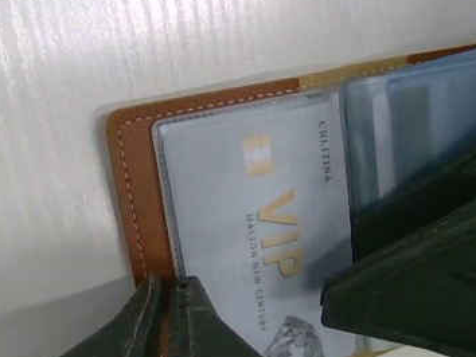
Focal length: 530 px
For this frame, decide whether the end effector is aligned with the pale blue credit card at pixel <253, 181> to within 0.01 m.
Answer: no
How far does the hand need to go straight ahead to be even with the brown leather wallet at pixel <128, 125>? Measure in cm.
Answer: roughly 2.8 cm
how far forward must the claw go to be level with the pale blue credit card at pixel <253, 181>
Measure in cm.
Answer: roughly 2.5 cm
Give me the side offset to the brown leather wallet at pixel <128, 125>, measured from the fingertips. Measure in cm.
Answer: left by 1.1 cm
